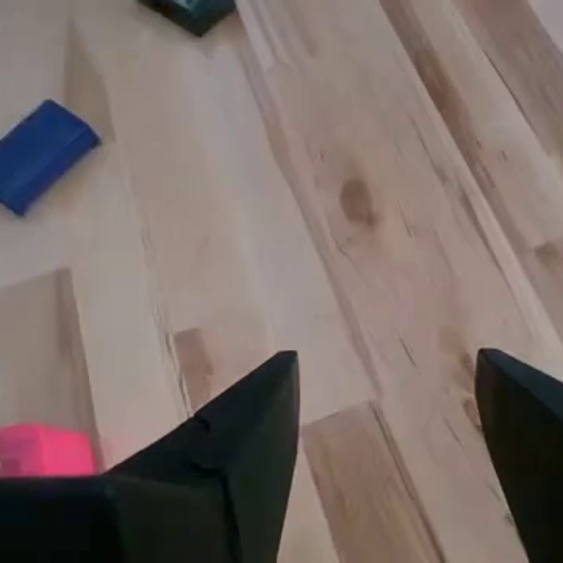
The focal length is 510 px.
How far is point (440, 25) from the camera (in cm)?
31.9
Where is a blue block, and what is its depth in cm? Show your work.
Position in the image: (52, 138)
Edges: (10, 131), (56, 180)
Apparent size = √((56 − 10)² + (180 − 131)²) = 67 px
Real size ≈ 3.7 cm
Distance from the camera = focal length × real size / apparent size = 510 × 3.7 / 67 = 28.2 cm
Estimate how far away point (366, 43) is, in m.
0.315
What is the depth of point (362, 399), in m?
0.237
